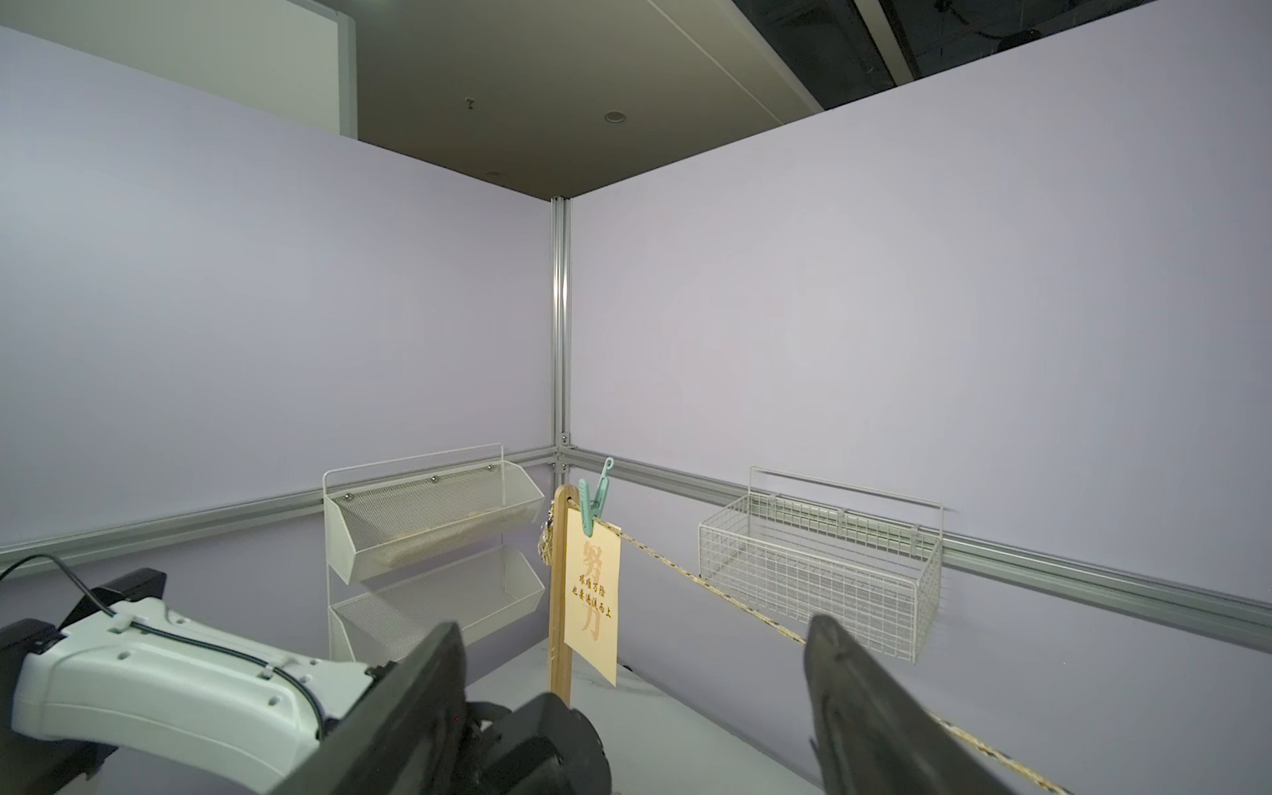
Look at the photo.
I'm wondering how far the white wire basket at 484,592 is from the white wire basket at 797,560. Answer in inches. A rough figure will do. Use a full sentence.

Measured in 3D, the distance from the white wire basket at 797,560 to the white wire basket at 484,592 is 23 inches.

